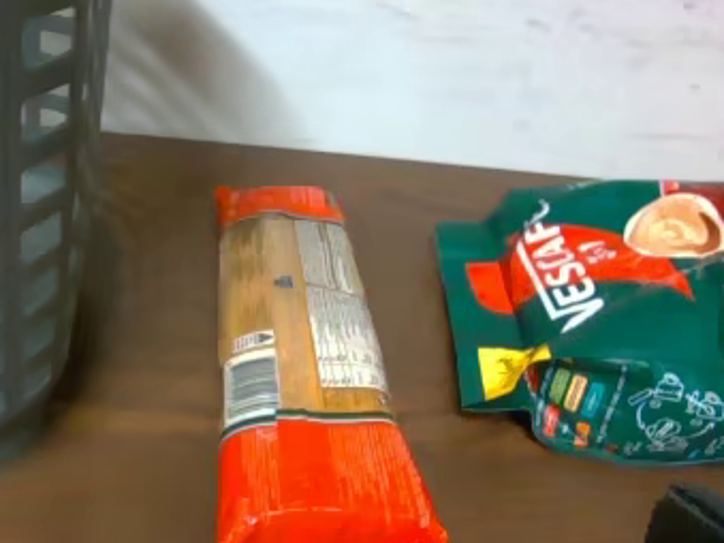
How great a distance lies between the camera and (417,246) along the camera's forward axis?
0.517m

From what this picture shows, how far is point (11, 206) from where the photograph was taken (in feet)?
0.662

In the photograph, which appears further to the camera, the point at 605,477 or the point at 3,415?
the point at 605,477

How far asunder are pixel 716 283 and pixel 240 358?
0.240 m

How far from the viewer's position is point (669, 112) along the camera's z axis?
2.203 ft

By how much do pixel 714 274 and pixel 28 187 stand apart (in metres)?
0.327

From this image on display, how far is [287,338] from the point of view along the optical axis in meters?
0.341

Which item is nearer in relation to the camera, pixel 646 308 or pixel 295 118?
pixel 646 308

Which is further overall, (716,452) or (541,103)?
(541,103)

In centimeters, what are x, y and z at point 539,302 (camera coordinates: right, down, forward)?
(9.6, 1.8, 40.0)

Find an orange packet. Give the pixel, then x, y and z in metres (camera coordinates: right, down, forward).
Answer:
(312, 415), at (-0.022, 0.063, 0.299)

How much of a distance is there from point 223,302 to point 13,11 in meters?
0.230

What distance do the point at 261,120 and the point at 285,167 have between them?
5.5 centimetres

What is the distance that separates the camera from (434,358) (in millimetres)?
409

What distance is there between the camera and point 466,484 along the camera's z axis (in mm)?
332

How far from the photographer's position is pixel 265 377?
1.039 ft

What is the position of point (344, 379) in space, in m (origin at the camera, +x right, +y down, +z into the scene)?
(-0.009, 0.050, 0.321)

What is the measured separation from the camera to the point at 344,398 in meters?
0.311

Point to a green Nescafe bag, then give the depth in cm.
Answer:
(669, 317), 35.6 cm
